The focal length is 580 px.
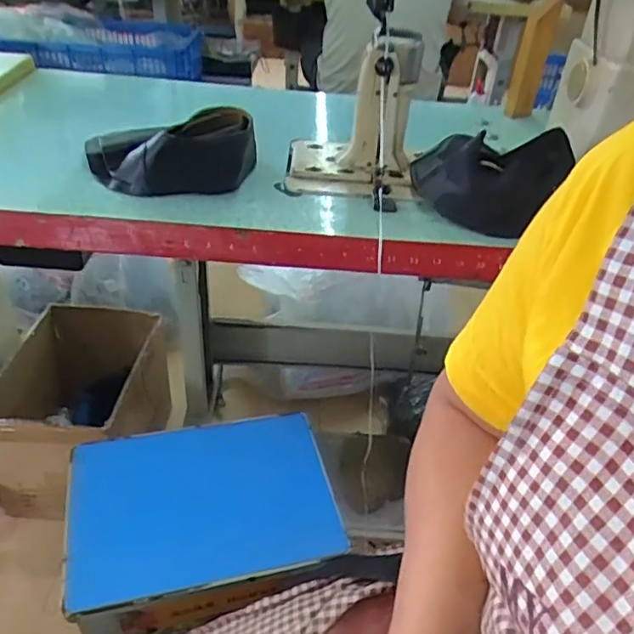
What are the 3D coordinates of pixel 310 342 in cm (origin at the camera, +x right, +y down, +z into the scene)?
(-1.4, 5.5, 124.3)

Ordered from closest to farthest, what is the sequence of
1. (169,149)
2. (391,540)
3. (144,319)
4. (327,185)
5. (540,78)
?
(169,149), (327,185), (540,78), (391,540), (144,319)

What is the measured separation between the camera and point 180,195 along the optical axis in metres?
0.69

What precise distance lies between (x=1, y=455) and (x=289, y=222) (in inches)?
30.29

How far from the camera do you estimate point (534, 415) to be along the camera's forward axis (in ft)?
0.81

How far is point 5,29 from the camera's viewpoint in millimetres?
1859

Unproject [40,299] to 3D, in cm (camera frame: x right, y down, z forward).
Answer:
(-64.4, -4.1, 135.8)

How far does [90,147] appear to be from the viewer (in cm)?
75.1

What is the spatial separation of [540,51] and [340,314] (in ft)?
2.20

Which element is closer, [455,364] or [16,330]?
[455,364]

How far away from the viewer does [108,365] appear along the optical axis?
140.9 centimetres

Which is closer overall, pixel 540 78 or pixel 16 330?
pixel 540 78

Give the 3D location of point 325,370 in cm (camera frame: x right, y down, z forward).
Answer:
(1.8, 12.1, 131.3)

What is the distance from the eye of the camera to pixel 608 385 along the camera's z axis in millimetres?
226

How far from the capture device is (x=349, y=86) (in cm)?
170.9

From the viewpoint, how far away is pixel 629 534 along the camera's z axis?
0.21 m

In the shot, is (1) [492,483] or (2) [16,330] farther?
(2) [16,330]

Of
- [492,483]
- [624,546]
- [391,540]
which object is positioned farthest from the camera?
[391,540]

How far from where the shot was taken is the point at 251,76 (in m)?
1.98

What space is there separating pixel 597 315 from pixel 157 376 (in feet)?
3.99

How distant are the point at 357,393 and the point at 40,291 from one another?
0.78m

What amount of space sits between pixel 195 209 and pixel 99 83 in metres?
0.61

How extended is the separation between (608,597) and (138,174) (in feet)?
1.99
